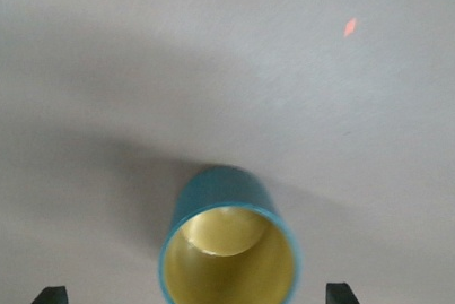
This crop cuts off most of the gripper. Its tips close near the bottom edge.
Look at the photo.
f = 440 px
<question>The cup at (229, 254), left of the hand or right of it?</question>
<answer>Right!</answer>
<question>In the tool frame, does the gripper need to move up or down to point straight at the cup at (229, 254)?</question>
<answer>Go down.</answer>
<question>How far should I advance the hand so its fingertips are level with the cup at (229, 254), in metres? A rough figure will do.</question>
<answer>I'd say 0.17 m.</answer>
